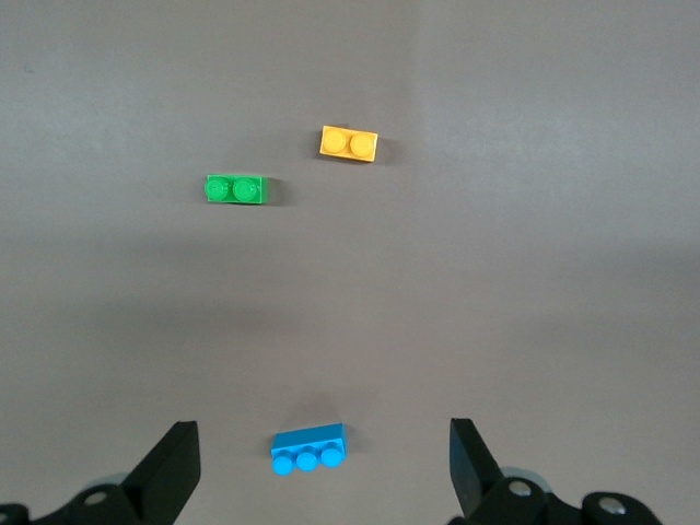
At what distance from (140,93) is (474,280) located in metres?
0.467

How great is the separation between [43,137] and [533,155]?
59.5 cm

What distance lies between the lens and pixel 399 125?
1.665ft

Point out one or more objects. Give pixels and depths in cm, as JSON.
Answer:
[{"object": "yellow block", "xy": [348, 144], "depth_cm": 47.6}, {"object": "green brick", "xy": [236, 189], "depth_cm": 47.5}]

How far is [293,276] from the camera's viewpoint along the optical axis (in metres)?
0.542

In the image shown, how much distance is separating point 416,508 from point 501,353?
0.259 m

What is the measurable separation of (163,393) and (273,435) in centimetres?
16.1

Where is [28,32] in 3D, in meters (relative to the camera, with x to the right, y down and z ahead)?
(-0.375, -0.271, 0.487)

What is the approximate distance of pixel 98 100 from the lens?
0.501 m

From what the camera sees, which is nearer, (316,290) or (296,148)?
(296,148)

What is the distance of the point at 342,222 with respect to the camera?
0.529 m

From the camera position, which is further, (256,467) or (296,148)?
(256,467)

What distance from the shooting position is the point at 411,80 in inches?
19.59

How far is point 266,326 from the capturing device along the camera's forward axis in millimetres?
554

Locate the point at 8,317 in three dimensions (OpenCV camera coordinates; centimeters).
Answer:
(-45.4, 6.6, 55.2)

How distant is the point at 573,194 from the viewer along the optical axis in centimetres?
52.3

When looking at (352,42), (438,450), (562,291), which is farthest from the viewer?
(438,450)

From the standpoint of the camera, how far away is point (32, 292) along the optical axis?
546mm
